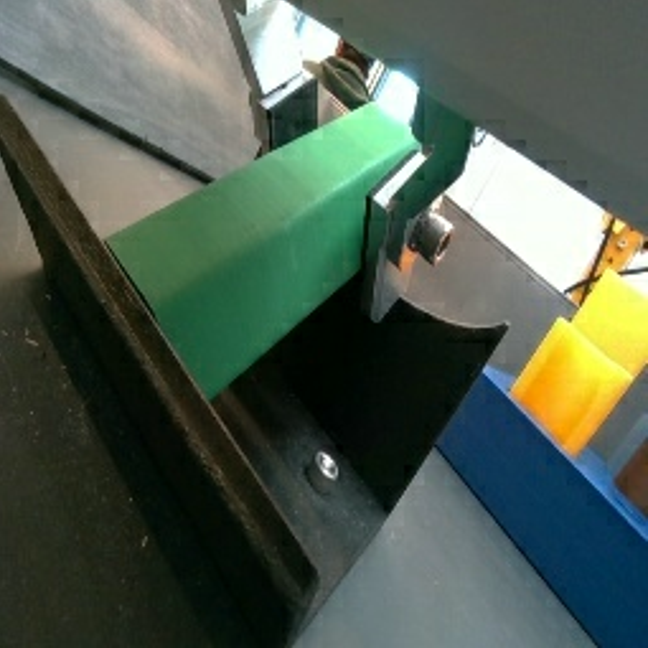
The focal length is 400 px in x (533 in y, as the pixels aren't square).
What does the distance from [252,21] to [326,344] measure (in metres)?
0.090

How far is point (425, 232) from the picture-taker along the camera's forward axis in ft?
0.381

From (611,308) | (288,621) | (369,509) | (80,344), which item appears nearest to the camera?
(288,621)

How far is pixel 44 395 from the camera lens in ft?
0.318

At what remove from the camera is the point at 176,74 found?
339mm

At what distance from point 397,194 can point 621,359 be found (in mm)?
289

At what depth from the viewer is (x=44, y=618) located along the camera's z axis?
6.7 cm

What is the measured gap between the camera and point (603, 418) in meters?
0.248

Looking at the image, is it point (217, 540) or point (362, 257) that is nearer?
point (217, 540)

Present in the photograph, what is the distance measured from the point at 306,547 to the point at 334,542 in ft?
0.041

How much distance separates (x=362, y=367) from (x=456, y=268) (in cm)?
44.9

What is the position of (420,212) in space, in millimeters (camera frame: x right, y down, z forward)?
(27, -24, 113)

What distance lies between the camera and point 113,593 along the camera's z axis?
7.6 centimetres

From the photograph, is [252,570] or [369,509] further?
[369,509]

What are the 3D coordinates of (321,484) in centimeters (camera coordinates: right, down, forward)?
(-0.1, 4.0, 13.1)

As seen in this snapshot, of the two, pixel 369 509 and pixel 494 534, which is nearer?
pixel 369 509

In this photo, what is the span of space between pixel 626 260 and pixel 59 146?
0.633 metres

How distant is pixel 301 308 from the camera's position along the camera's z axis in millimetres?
114

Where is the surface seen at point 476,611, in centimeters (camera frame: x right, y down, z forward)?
(6.1, 8.7, 16.0)

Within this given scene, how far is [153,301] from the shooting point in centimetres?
8.0

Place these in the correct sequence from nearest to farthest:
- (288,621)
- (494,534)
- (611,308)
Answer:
(288,621), (494,534), (611,308)

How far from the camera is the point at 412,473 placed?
0.485ft

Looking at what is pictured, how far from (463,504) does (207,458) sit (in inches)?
8.14
